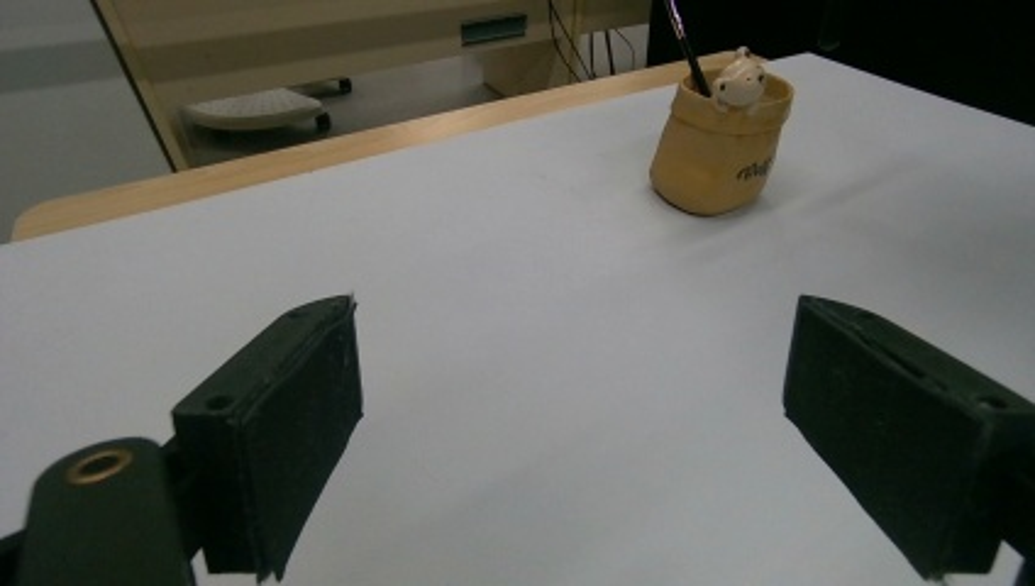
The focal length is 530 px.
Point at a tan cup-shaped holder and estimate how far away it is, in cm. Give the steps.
Pixel: (716, 145)
Edges: (668, 123), (772, 157)
Size in the image = √((772 - 668)² + (157 - 123)²) = 109 px
Actual size ≈ 7.2 cm
Distance = focal length · actual size / size in the image = 530 · 7.2 / 109 = 35.0 cm
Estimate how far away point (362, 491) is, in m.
0.213
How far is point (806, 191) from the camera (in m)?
0.394
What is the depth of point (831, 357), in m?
0.086
